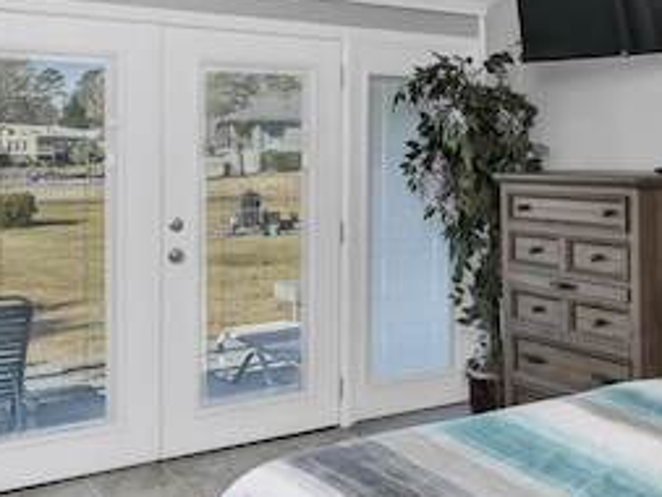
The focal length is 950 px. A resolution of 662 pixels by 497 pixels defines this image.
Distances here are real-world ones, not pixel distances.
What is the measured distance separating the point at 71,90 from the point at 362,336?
5.72ft

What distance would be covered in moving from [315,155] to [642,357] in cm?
192

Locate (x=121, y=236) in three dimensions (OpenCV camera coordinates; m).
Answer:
(-0.84, -0.06, 4.24)

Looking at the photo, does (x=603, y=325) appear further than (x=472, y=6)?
No

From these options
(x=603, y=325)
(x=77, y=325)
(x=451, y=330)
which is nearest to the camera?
(x=603, y=325)

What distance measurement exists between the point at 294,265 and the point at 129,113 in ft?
3.32

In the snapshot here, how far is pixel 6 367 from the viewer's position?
13.6 ft

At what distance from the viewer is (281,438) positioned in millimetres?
4655

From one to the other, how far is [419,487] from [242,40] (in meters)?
2.99

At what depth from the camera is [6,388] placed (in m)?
4.15

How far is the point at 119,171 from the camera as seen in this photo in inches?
165

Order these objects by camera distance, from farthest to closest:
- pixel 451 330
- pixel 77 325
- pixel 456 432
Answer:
pixel 451 330
pixel 77 325
pixel 456 432

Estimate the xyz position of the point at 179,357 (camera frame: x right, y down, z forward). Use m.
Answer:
(-0.63, 0.46, 4.41)

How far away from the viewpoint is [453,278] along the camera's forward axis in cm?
481

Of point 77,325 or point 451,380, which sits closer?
point 77,325

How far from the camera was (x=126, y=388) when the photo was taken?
170 inches

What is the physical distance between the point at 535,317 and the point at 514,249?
1.03 feet

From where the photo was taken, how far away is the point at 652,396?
2.29 meters

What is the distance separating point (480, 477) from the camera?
1.82m

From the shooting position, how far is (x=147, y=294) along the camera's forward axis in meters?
4.31

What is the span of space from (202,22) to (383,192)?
47.0 inches

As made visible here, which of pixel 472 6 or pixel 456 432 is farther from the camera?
pixel 472 6

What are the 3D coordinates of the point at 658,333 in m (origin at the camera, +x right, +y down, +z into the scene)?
(1.19, 0.32, 3.34)
